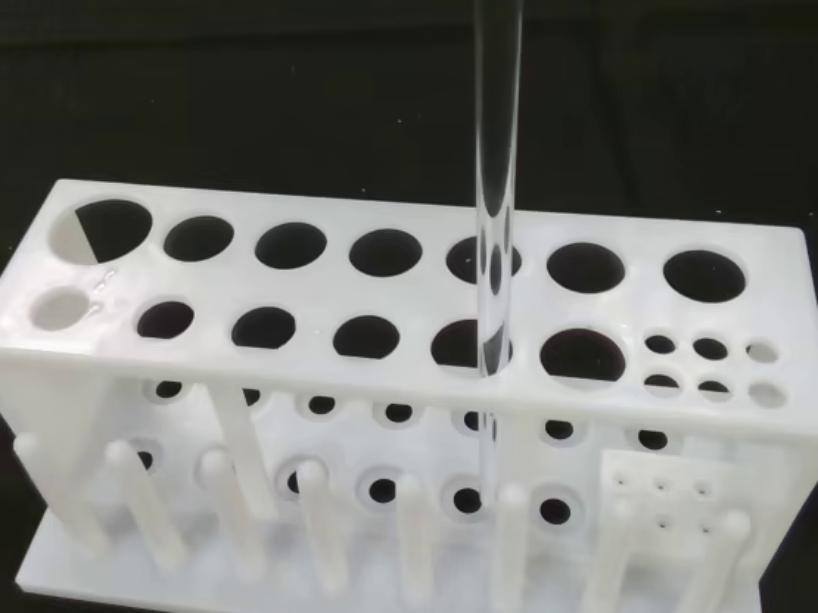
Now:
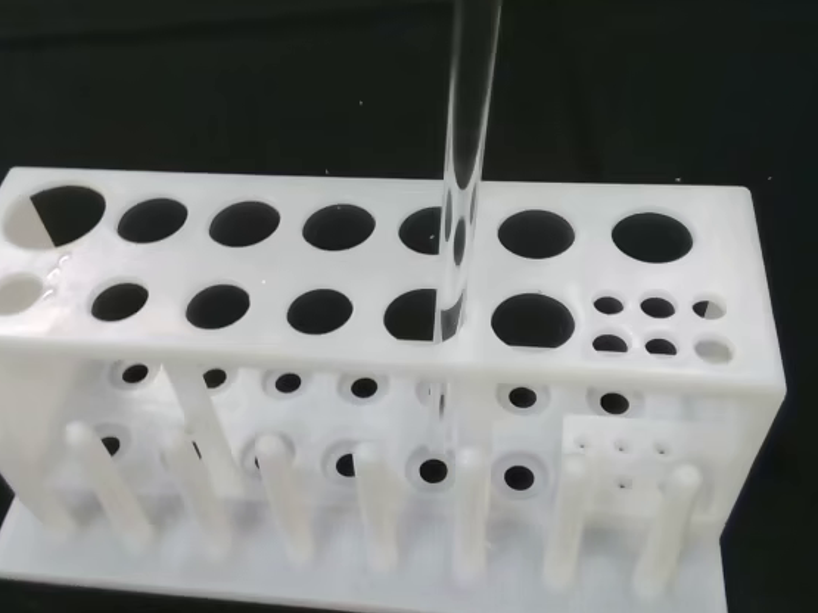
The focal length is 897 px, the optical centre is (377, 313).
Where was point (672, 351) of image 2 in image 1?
[725, 394]
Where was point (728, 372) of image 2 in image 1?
[782, 417]
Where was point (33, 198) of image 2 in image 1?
[78, 211]
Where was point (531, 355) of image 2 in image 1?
[581, 392]
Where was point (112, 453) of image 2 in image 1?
[147, 468]
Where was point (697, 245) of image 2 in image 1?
[751, 285]
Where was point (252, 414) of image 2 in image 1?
[287, 435]
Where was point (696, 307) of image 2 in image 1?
[749, 349]
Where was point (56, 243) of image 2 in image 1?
[101, 259]
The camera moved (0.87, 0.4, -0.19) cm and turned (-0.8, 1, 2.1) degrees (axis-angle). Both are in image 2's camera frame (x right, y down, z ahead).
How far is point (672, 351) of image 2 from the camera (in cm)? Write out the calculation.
Match in image 1: (725, 394)
Lens distortion: small
Corrected for the turn = (725, 394) rotated by (0.8, -1, -2.1) degrees = (709, 368)
Parallax in x = 709 - 672 = 37 px
Pixels from centre = 709 - 377 = 332 px
Depth = (focal length * move right - pixels from centre * move ahead) / parallax = (897 * 0.87 - 332 * (-0.19)) / 37 = (780.39 - (-63.08)) / 37 = 843.47 / 37 = 22.8 cm
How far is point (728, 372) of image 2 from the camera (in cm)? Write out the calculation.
Match in image 1: (782, 417)
Lens distortion: small
Corrected for the turn = (782, 417) rotated by (0.8, -1, -2.1) degrees = (766, 389)
Parallax in x = 766 - 728 = 38 px
Pixels from centre = 766 - 377 = 389 px
Depth = (focal length * move right - pixels from centre * move ahead) / parallax = (897 * 0.87 - 389 * (-0.19)) / 38 = (780.39 - (-73.91)) / 38 = 854.3 / 38 = 22.5 cm
